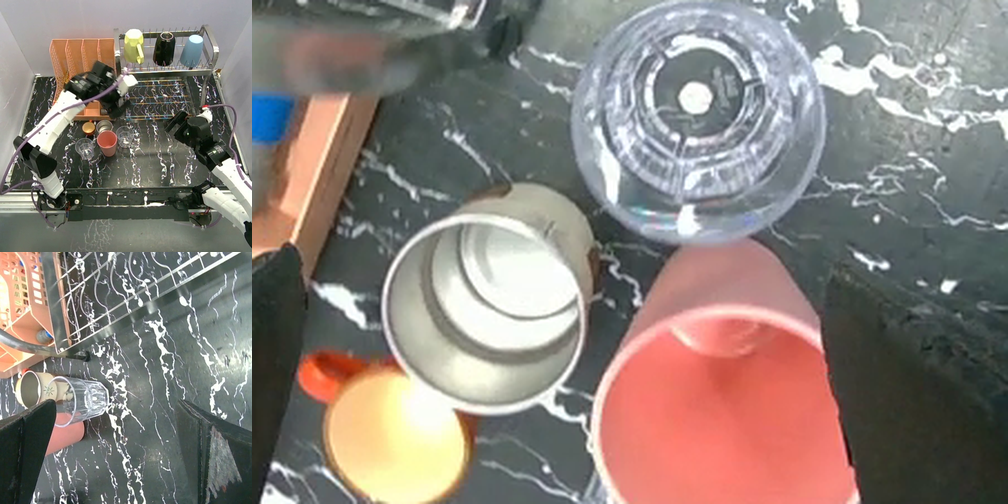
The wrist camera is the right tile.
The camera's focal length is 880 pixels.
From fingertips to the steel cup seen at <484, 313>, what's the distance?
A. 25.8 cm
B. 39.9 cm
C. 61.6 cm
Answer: A. 25.8 cm
